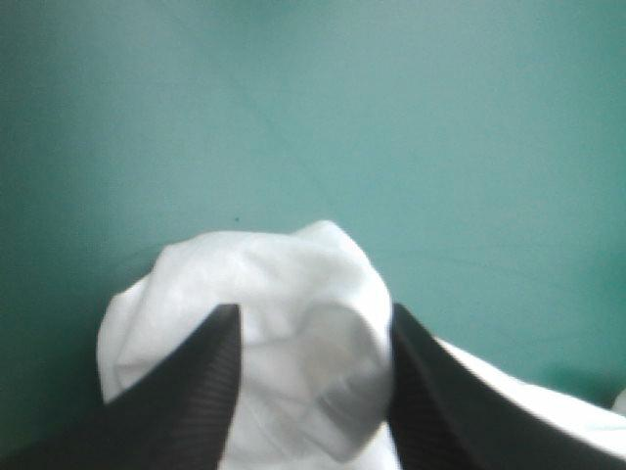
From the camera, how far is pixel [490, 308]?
The depth is 21 cm.
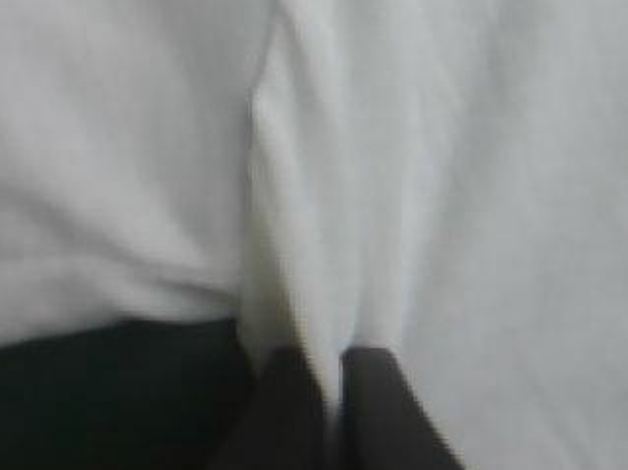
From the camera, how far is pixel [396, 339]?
The depth is 13 cm.
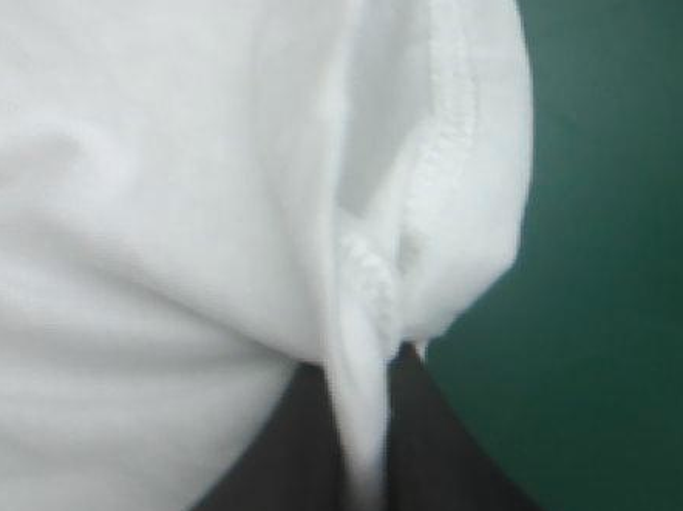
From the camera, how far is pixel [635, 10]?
The depth is 19 cm.
